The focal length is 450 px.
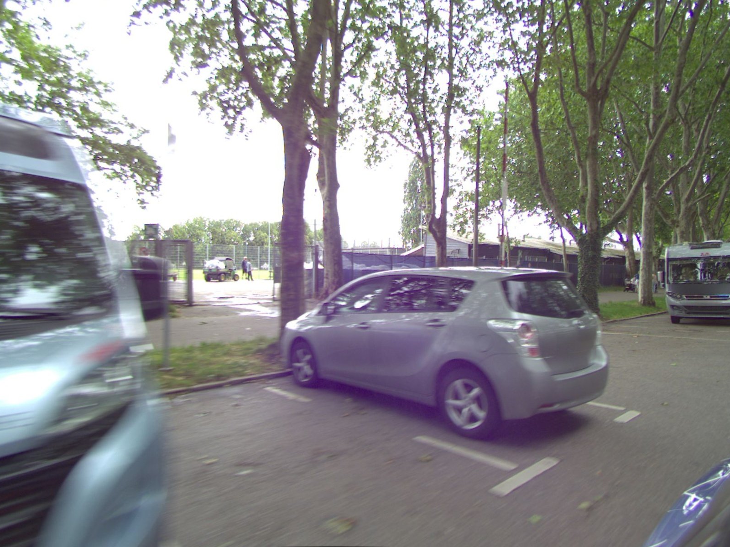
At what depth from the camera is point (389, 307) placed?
526cm

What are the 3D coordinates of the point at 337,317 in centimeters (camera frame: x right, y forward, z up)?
(-36, 589, -55)

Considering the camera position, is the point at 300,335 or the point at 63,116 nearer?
the point at 63,116

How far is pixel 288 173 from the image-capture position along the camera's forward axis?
7.89m

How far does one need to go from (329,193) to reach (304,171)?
9871 mm

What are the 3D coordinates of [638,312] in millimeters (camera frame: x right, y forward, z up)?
(11301, 19697, -1578)

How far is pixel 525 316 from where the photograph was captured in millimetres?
4133

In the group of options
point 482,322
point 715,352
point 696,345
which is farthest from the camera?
point 696,345

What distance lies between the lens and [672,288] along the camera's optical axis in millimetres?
16302

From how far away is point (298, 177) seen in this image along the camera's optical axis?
7.95 m

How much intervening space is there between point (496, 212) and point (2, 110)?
3015 cm

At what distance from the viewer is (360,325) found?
5.52m

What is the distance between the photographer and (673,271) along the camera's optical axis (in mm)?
16517

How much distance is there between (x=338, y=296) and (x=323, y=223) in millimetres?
12252

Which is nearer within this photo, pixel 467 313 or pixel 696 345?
pixel 467 313

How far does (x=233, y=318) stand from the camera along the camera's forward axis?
12447 millimetres

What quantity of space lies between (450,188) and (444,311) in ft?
81.1

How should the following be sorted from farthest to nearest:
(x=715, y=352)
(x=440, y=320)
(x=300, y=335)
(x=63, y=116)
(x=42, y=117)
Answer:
(x=715, y=352)
(x=300, y=335)
(x=440, y=320)
(x=63, y=116)
(x=42, y=117)

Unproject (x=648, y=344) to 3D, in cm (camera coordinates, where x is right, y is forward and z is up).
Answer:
(633, 1065, -154)

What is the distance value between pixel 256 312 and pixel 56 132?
1110 centimetres

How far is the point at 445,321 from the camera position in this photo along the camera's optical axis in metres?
4.53

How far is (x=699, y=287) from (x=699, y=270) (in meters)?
3.74
